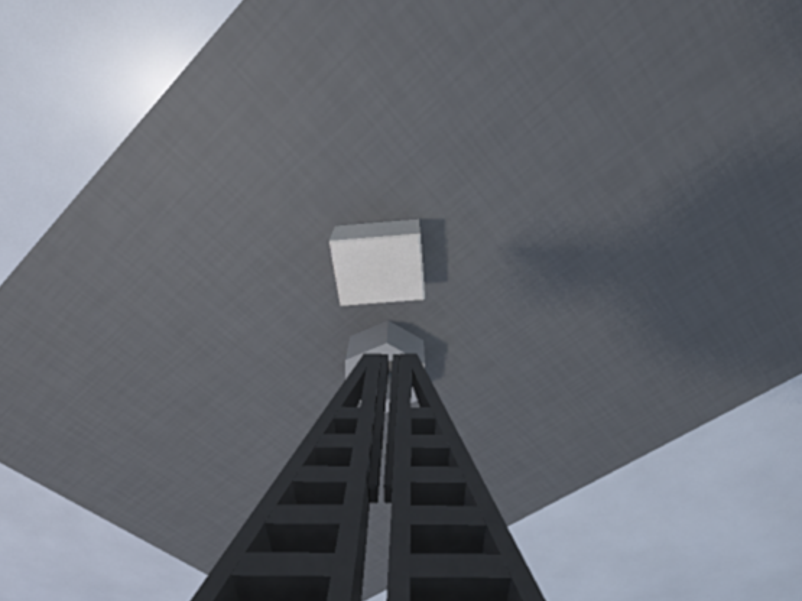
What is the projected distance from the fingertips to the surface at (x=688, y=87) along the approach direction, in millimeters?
77 mm
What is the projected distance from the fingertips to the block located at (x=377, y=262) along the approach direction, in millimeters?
57 mm
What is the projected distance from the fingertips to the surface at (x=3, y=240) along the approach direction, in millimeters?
71 mm
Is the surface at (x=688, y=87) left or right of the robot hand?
right
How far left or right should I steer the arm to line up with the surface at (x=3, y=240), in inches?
left: 6.1 in
